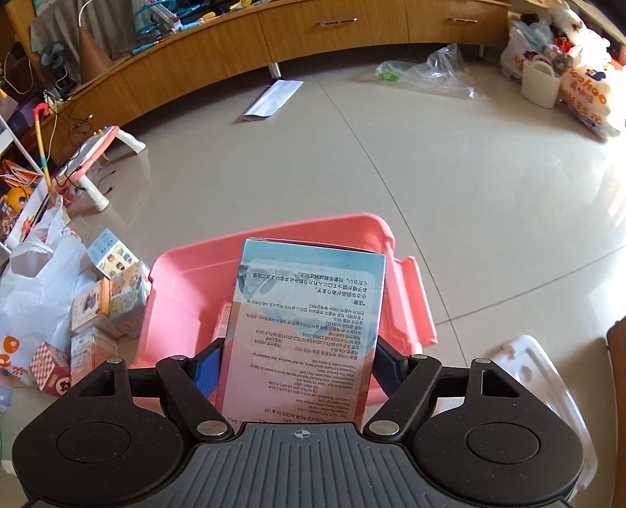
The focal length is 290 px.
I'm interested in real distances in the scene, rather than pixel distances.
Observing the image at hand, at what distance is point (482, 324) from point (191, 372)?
389 millimetres

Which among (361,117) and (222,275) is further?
(361,117)

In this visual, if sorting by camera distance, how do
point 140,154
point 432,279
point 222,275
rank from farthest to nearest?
point 140,154 > point 432,279 > point 222,275

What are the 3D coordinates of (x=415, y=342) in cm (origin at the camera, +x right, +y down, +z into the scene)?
(9.3, 5.5, 21.5)

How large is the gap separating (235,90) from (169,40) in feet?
1.265

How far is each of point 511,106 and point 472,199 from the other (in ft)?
1.818

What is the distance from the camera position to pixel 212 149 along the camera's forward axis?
2.460ft

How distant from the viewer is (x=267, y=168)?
63.6 centimetres

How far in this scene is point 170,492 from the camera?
3.6 centimetres

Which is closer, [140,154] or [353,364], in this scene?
[353,364]

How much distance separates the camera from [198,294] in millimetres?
380

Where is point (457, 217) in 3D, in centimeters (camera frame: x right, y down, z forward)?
(27.9, -9.9, 45.2)

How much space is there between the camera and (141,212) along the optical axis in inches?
26.36

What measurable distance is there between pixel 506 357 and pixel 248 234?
1.174 ft

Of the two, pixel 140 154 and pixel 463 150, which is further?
pixel 140 154

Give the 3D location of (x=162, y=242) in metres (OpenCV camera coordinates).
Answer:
(-0.292, -0.067, 0.581)

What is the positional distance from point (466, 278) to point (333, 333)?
37.0 centimetres

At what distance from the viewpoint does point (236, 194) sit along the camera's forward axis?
1.993 feet

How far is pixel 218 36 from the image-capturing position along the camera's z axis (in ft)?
2.287

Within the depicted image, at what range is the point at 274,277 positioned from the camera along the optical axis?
0.117 m

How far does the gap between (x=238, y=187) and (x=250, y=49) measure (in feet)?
1.910

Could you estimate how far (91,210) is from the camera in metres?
0.770

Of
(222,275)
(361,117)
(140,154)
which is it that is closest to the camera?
(222,275)
